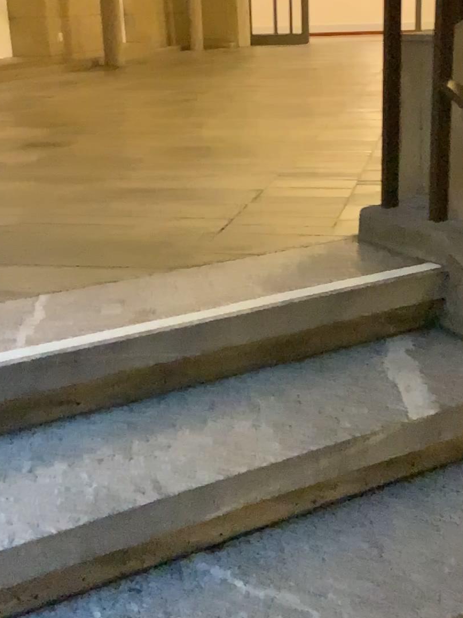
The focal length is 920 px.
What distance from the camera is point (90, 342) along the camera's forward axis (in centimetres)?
173

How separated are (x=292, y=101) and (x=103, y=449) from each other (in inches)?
141

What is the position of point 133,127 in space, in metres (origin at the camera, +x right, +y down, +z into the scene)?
(-0.47, -0.87, 4.39)

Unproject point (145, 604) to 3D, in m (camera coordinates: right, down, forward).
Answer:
(-0.13, 0.46, 1.47)

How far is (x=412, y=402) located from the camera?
1776mm

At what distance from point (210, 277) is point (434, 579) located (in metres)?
0.86

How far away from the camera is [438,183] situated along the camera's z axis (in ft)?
7.19

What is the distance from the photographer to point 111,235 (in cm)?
248

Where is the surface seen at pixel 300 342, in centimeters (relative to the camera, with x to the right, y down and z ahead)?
(15, 7, 197)

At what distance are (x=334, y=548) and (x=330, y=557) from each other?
0.09 feet

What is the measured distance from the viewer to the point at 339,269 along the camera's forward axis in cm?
209

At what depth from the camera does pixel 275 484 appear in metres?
1.61

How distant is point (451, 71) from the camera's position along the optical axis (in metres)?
2.08

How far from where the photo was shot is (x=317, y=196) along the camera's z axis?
281 centimetres

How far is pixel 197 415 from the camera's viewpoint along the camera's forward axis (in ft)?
5.74
